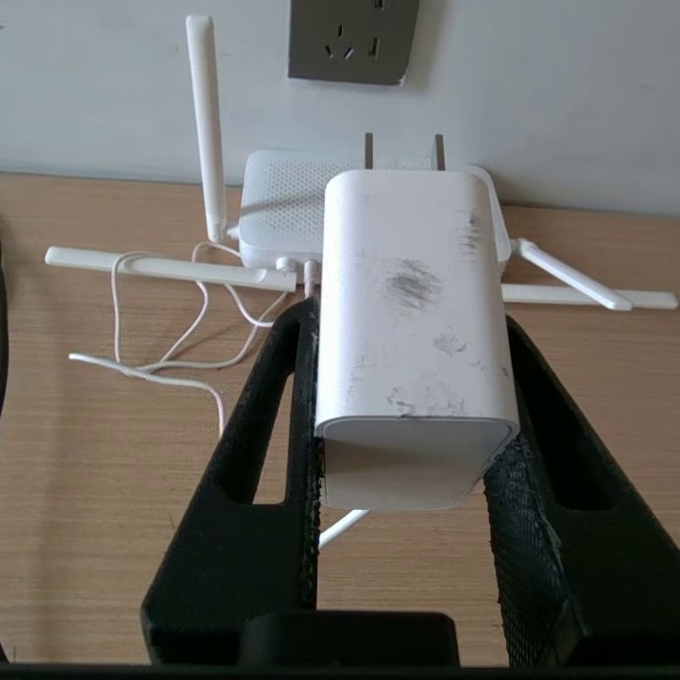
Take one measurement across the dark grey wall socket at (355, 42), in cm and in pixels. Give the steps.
Real size ≈ 8.7 cm
Endpoints: (289, 42), (413, 42)
Size in pixels = 413 − 289 = 124 px
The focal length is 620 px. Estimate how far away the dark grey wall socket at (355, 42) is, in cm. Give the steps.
Distance = focal length × real size / size in pixels = 620 × 8.7 / 124 = 43.5 cm
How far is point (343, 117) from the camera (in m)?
0.480
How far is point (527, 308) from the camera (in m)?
0.458
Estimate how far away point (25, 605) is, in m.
0.318
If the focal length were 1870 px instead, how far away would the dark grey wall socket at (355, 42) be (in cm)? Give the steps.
Distance = focal length × real size / size in pixels = 1870 × 8.7 / 124 = 131.2 cm
